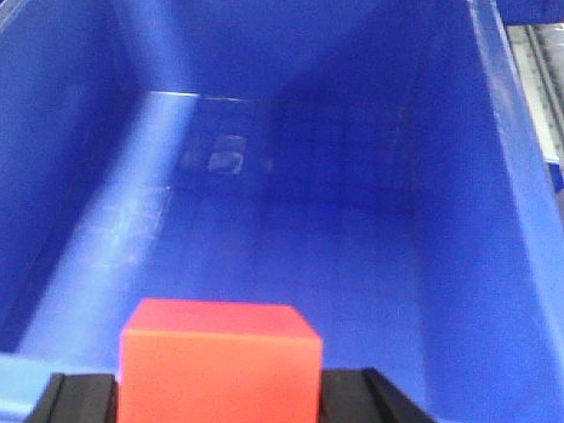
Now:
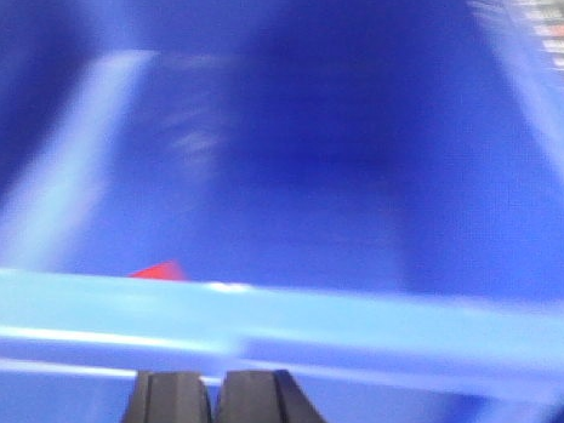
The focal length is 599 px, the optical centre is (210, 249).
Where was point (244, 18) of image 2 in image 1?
[284, 64]
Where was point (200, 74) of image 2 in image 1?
[242, 114]
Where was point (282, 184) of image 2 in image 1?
[315, 230]
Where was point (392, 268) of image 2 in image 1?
[413, 317]
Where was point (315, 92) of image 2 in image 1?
[348, 136]
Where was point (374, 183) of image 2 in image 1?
[399, 232]
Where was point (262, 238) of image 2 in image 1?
[297, 282]
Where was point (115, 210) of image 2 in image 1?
[167, 250]
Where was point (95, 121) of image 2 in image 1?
[146, 161]
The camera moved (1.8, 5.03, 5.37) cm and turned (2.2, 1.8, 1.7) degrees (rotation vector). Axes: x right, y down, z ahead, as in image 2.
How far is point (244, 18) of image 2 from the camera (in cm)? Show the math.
In image 1: (284, 64)
Lens distortion: small
With the camera's turn undone = (284, 64) rotated by (-2.2, -1.8, -1.7) degrees = (259, 88)
Shift in y = 88 - 18 = 70 px
Pixels from centre = 88 - 249 = -161 px
Depth = (focal length × move down - pixels from centre × move ahead) / shift = (599 × 5.03 - (-161) × 5.37) / 70 = (3012.97 - (-864.57)) / 70 = 3877.54 / 70 = 55.4 cm
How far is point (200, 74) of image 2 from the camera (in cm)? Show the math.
In image 1: (242, 114)
Lens distortion: small
With the camera's turn undone = (242, 114) rotated by (-2.2, -1.8, -1.7) degrees = (219, 138)
Shift in y = 138 - 74 = 64 px
Pixels from centre = 138 - 249 = -111 px
Depth = (focal length × move down - pixels from centre × move ahead) / shift = (599 × 5.03 - (-111) × 5.37) / 64 = (3012.97 - (-596.07)) / 64 = 3609.04 / 64 = 56.4 cm
